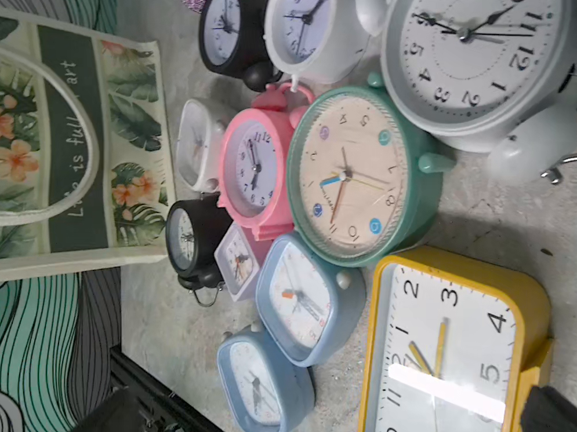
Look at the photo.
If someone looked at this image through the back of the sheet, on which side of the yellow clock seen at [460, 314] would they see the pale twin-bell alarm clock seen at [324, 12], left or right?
right
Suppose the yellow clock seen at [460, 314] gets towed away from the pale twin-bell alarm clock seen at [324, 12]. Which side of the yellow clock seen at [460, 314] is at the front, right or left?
right
